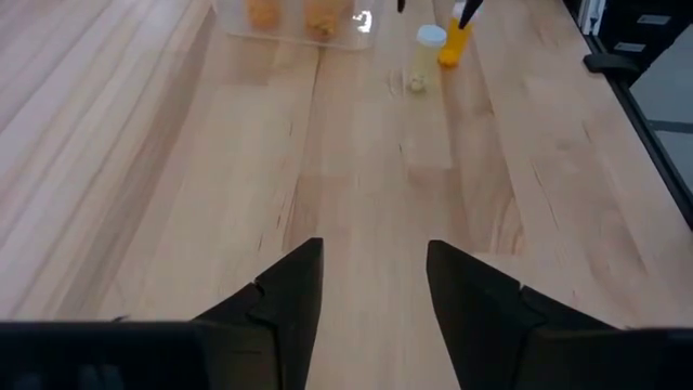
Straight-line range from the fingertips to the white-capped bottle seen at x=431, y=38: 0.268 m.
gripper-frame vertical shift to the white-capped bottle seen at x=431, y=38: Up by 0.084 m.
